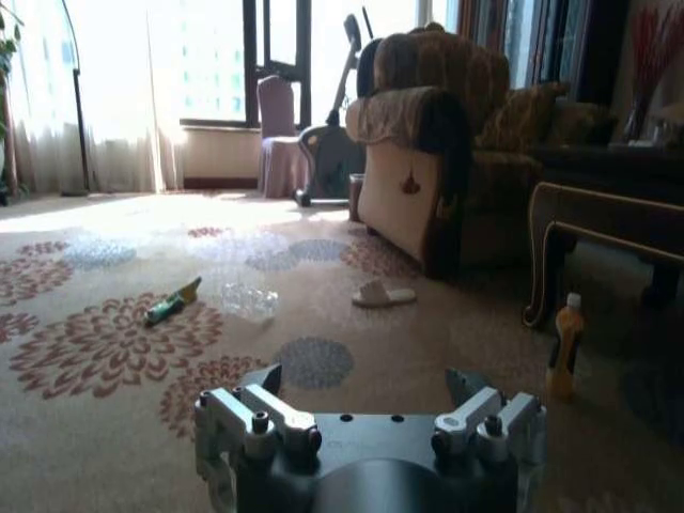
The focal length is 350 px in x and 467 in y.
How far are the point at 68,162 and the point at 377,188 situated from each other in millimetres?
2913

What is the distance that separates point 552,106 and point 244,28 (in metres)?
3.03

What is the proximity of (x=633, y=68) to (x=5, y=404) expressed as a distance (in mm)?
3853

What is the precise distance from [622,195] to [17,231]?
2954 millimetres

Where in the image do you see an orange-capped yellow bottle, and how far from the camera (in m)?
(565,344), 0.917 m

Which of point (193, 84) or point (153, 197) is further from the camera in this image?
point (193, 84)

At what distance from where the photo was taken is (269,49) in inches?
146.23

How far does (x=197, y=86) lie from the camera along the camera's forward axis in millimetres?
3585

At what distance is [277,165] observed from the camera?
3303 millimetres

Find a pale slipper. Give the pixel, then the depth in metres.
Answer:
[383, 294], 1.418 metres

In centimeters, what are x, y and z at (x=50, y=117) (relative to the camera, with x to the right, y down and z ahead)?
(-262.2, -94.7, 305.1)

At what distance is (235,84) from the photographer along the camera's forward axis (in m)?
3.71

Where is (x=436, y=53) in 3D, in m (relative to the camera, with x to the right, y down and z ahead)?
(0.540, -0.945, 2.121)

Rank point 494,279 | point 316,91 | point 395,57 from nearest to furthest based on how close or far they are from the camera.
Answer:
point 494,279, point 395,57, point 316,91

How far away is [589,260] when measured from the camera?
81.66 inches

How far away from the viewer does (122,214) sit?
2.56 metres

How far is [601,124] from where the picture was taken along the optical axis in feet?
5.85

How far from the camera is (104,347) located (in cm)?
106.9

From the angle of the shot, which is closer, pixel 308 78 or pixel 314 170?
pixel 314 170
